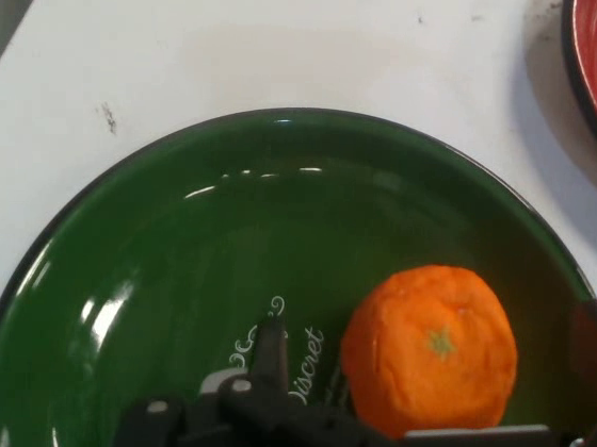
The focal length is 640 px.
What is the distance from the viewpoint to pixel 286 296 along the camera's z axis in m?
0.26

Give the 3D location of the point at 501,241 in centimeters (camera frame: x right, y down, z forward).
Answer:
(8.1, 0.7, 25.9)

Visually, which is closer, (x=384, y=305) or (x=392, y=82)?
(x=384, y=305)

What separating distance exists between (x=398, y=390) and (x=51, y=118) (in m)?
0.20

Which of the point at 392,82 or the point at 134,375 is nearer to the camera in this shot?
the point at 134,375

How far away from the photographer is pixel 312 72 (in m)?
0.31

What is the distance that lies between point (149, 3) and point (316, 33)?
0.279 feet

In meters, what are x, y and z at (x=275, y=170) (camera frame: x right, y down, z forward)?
(-0.010, -0.023, 0.276)

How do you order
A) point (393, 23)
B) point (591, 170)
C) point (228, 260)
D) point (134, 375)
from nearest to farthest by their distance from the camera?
point (134, 375)
point (228, 260)
point (591, 170)
point (393, 23)

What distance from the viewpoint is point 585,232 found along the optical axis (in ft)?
0.93

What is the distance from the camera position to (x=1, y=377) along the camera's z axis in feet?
0.73

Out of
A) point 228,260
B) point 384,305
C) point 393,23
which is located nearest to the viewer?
point 384,305

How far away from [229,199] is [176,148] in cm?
3.3

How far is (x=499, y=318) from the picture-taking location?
0.706 feet

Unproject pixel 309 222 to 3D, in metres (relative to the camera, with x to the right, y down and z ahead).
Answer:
(0.005, 0.000, 0.275)

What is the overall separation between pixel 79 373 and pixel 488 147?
20.1cm

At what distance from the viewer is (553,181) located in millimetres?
294

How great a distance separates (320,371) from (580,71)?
0.555ft

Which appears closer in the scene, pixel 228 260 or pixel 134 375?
pixel 134 375

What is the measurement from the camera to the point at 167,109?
30.1 cm

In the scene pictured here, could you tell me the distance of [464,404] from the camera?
0.671 feet

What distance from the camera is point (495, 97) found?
313 mm

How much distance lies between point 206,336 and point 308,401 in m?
0.05
